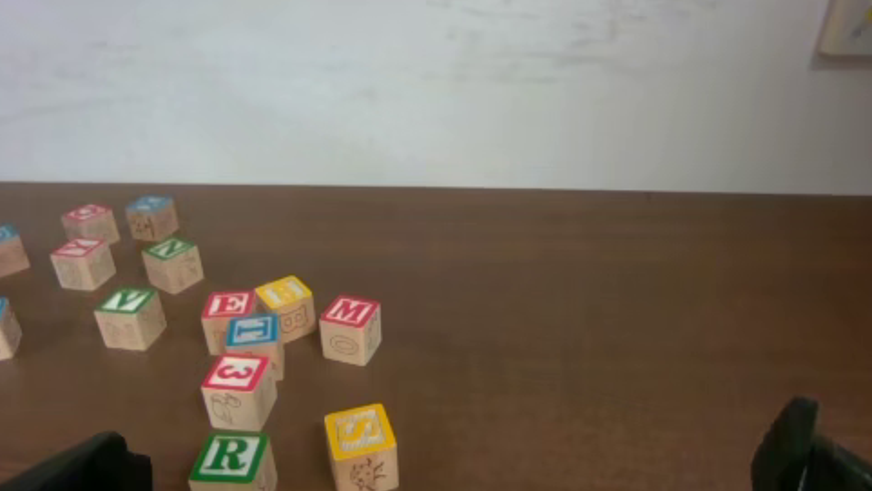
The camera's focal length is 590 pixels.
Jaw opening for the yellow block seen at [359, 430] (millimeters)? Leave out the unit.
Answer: 30
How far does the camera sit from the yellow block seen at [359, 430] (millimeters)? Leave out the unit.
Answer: 289
